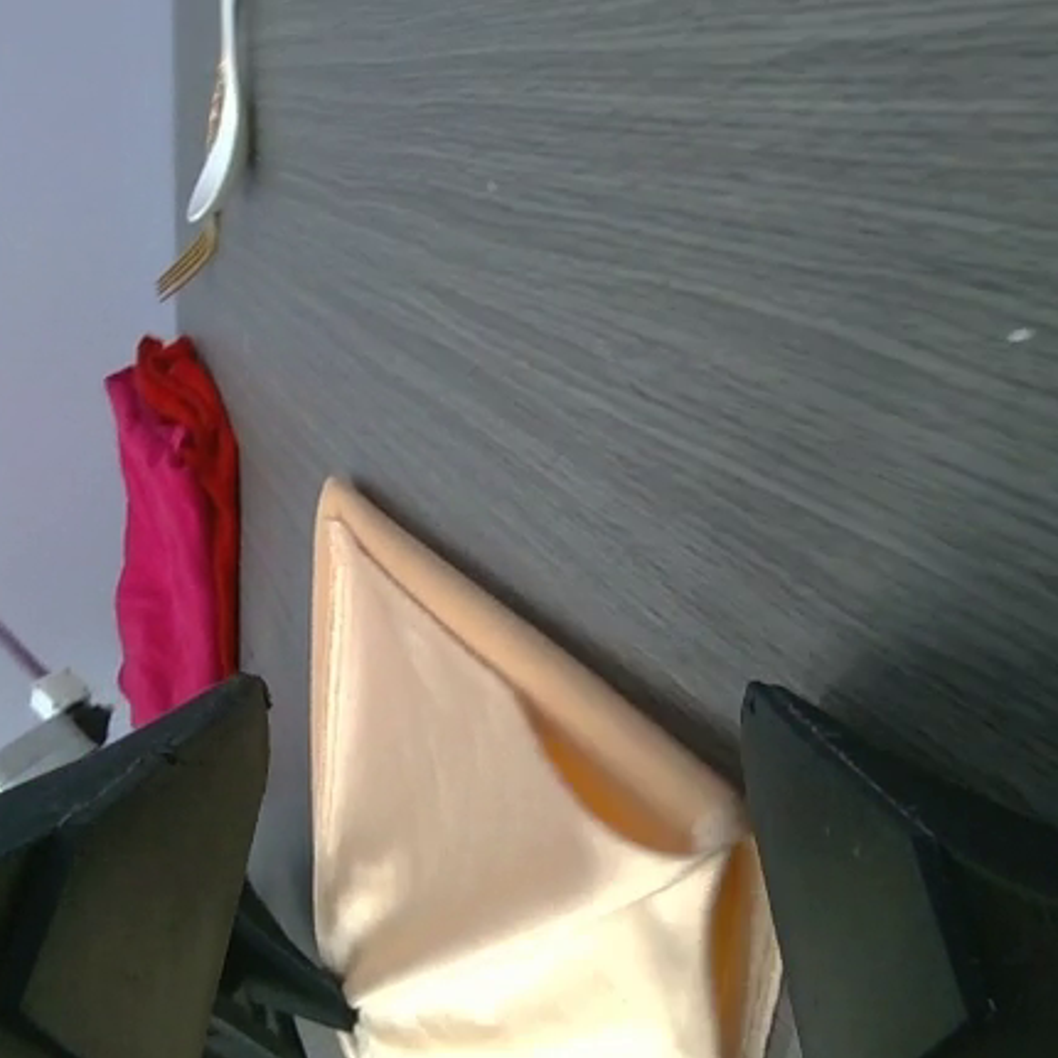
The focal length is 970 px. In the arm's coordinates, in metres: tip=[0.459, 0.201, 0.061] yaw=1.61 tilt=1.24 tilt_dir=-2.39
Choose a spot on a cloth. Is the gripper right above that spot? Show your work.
Cloth: at (540, 894)
Where the gripper would land: (725, 678)
Offset right in the picture: about -0.068 m
Offset up in the picture: about -0.064 m
Picture right, in the arm's axes = (cos(yaw), sin(yaw)) = (cos(1.61), sin(1.61)) = (-0.039, 0.999)
Picture up, in the arm's axes = (-sin(yaw), cos(yaw)) = (-0.999, -0.039)
Move = offset right * picture right + offset up * picture up = -0.068 * (-0.039, 0.999) + (-0.064) * (-0.999, -0.039) = (0.067, -0.065) m
Goal = tip + move = (0.459, 0.201) + (0.067, -0.065) = (0.526, 0.136) m
Length of the move = sqrt(0.067^2 + (-0.065)^2) = 0.093 m
Lined up (within 0.02 m)? 0.093 >= 0.02, so no
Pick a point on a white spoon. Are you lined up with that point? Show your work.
White spoon: at (227, 116)
Where the gripper would land: (725, 678)
Offset right in the picture: about -0.339 m
Offset up in the picture: about 0.212 m
Picture right, in the arm's axes = (cos(yaw), sin(yaw)) = (cos(1.61), sin(1.61)) = (-0.039, 0.999)
Picture up, in the arm's axes = (-sin(yaw), cos(yaw)) = (-0.999, -0.039)
Move = offset right * picture right + offset up * picture up = -0.339 * (-0.039, 0.999) + 0.212 * (-0.999, -0.039) = (-0.199, -0.347) m
Goal = tip + move = (0.459, 0.201) + (-0.199, -0.347) = (0.260, -0.146) m
Length of the move = sqrt((-0.199)^2 + (-0.347)^2) = 0.400 m
Lined up (within 0.02 m)? 0.400 >= 0.02, so no
